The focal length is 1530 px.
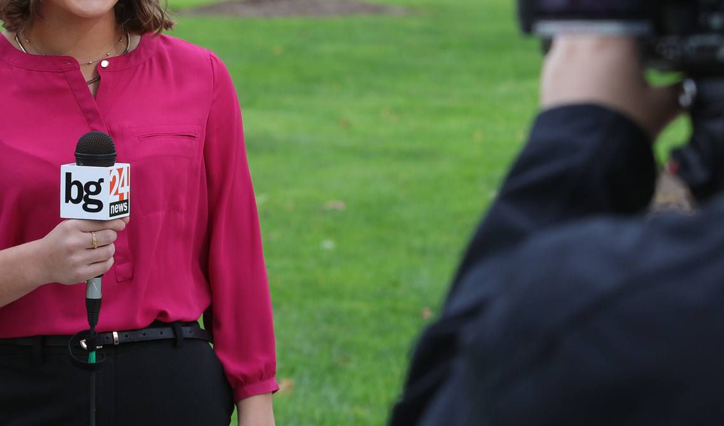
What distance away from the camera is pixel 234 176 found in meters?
3.05

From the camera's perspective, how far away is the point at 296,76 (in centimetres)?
1261

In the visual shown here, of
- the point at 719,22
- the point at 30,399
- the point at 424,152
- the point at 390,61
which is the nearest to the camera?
the point at 719,22

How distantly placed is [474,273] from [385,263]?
19.9 ft

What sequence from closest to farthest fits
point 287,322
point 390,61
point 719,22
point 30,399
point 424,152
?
point 719,22, point 30,399, point 287,322, point 424,152, point 390,61

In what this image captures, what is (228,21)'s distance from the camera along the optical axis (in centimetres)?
1523

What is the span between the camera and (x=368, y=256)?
7624mm

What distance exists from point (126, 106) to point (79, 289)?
0.36m

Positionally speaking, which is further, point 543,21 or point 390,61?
point 390,61

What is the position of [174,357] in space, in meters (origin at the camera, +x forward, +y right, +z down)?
(2.89, -0.36, 0.27)

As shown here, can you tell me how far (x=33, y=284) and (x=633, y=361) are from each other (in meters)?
1.70

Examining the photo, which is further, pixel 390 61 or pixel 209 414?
pixel 390 61

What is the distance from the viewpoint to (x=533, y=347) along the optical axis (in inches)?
49.0

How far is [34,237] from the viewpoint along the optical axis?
2868 mm

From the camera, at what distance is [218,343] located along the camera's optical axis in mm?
3035

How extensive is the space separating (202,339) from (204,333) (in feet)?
0.08

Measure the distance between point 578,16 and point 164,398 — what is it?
1.49 m

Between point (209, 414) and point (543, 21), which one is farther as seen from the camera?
point (209, 414)

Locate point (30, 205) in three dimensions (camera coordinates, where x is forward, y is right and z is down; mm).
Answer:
(2840, -621, -14)

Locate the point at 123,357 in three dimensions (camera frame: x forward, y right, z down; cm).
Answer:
(284, -44, 27)

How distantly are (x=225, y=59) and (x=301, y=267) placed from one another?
581 centimetres

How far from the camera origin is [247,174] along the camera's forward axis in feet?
10.2

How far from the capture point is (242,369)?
3017 millimetres
